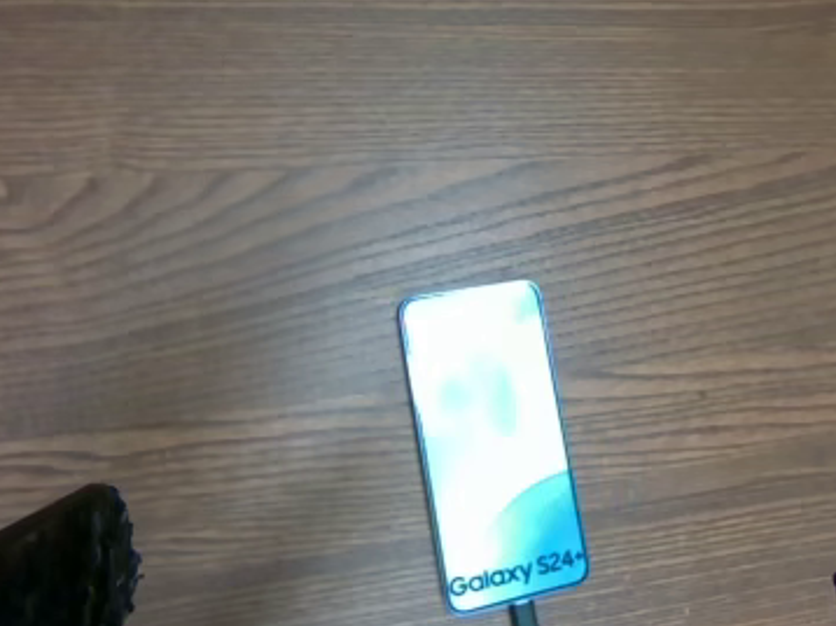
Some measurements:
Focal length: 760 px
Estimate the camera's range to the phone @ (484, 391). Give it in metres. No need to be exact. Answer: 0.39 m
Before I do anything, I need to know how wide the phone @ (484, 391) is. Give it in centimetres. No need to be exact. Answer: 7 cm
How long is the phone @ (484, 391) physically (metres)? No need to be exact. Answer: 0.16 m
